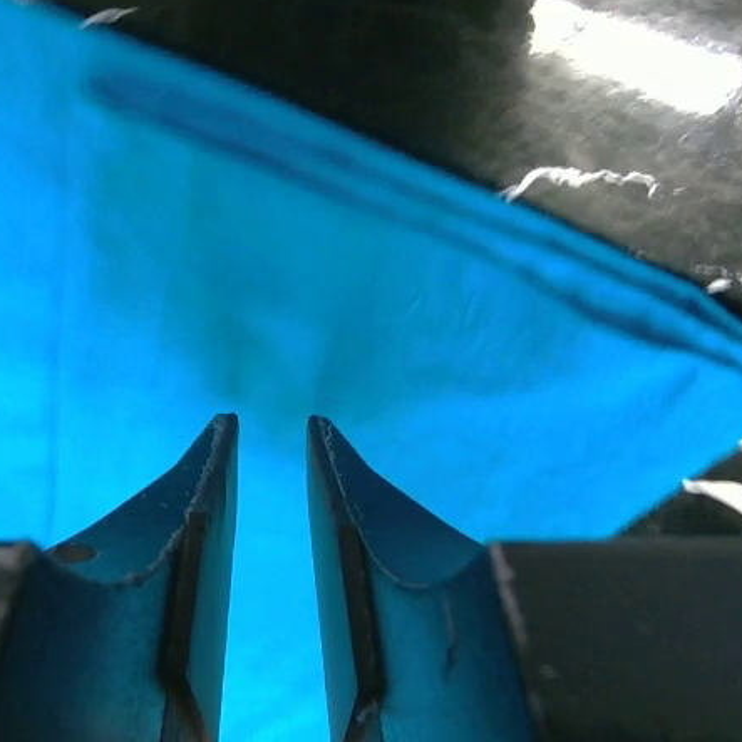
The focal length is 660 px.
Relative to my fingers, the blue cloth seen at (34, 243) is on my left.
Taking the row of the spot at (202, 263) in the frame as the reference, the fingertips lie below it.
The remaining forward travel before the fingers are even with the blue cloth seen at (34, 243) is 3 centimeters.
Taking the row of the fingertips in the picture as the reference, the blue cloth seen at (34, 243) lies above it.
